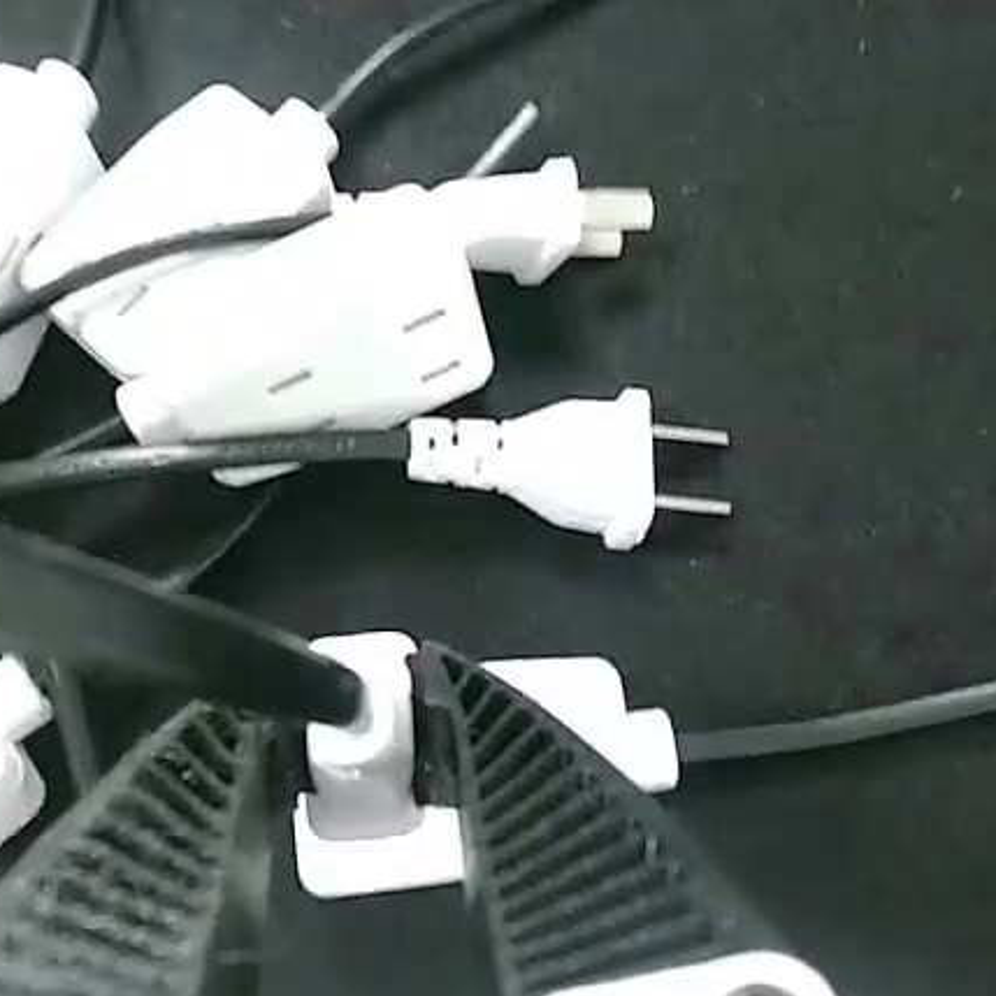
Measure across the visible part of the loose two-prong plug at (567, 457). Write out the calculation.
Physical size ≈ 2.1 cm
Endpoints: (559, 403), (578, 531)
Size in the image = √((578 − 559)² + (531 − 403)²) = 129 px
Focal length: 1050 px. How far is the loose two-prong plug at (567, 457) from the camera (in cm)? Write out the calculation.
Distance = focal length × physical size ÷ size in the image = 1050 × 2.1 ÷ 129 = 17.1 cm
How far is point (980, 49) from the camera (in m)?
0.19
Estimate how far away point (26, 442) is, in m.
0.18
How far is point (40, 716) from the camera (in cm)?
15.3
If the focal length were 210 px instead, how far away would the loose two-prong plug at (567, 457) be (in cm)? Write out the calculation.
Distance = focal length × physical size ÷ size in the image = 210 × 2.1 ÷ 129 = 3.4 cm
